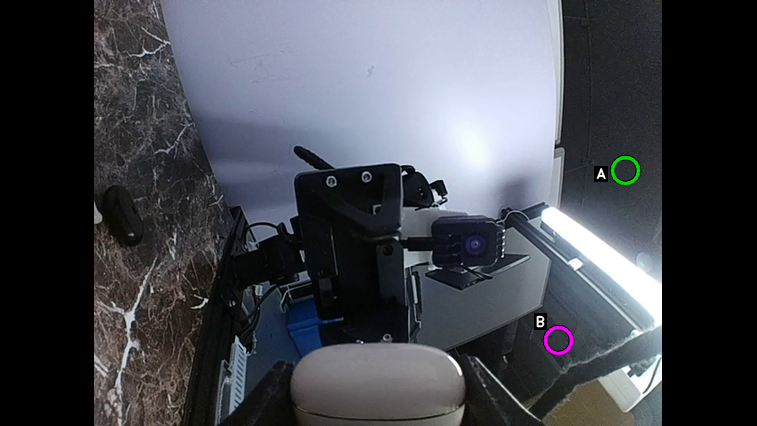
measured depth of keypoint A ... 89.8 inches
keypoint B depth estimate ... 128.7 inches
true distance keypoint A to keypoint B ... 91.4 inches
